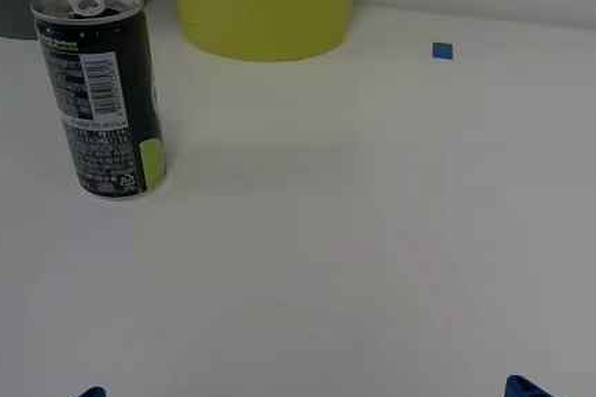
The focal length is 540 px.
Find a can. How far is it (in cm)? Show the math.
Pixel: (102, 96)
Edge pixels: (55, 100), (153, 80)
Span in pixels = sqrt((153 - 55)**2 + (100 - 80)**2) = 100 px
Physical span ~ 5.0 cm
Depth = focal length * physical span / span in pixels = 540 * 5.0 / 100 = 27.0 cm
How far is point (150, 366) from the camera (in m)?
0.227
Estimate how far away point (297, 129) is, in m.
0.381
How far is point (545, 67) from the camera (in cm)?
48.8
